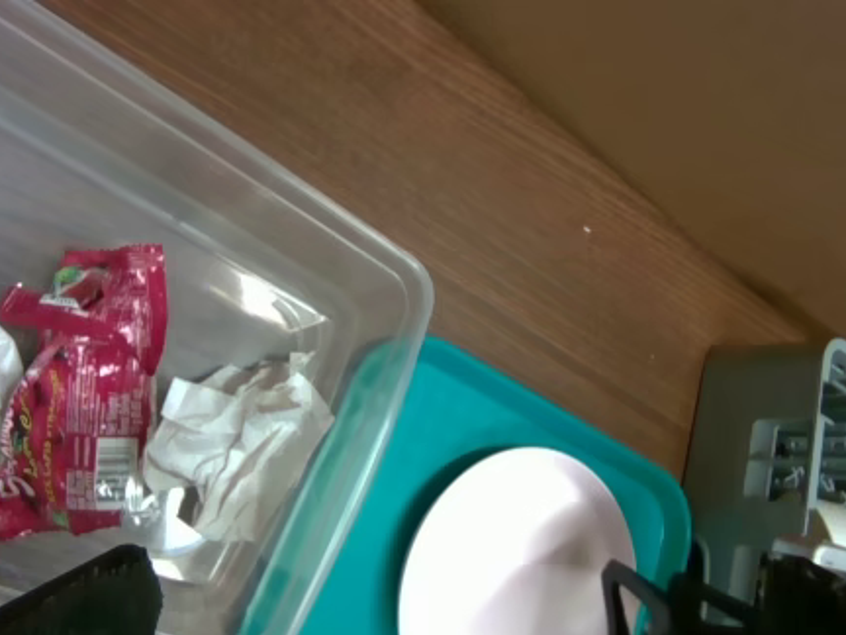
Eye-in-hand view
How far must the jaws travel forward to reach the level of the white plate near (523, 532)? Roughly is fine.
Approximately 10in
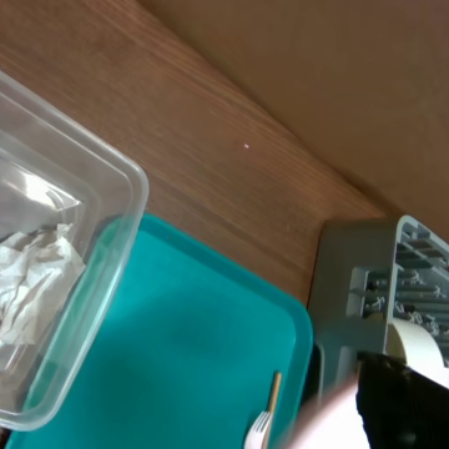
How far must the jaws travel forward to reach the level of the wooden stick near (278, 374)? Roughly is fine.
Approximately 11in
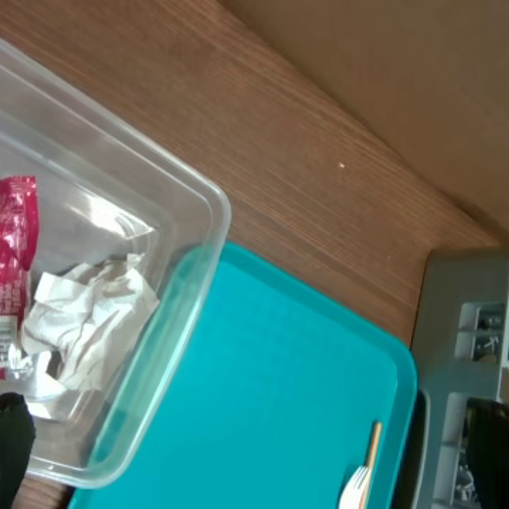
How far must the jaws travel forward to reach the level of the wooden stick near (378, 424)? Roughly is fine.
Approximately 11in
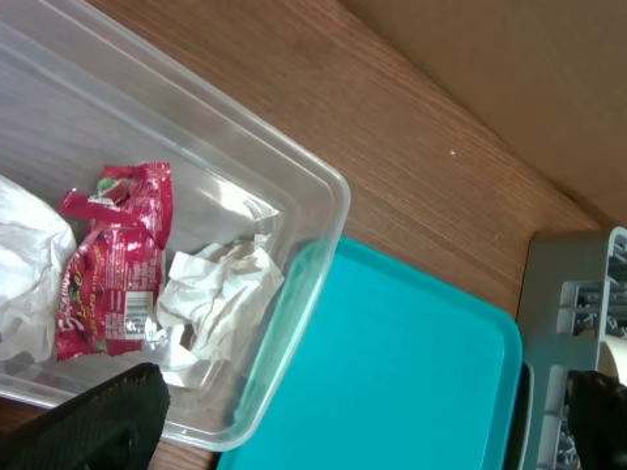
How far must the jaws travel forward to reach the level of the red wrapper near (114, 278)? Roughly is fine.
Approximately 7in
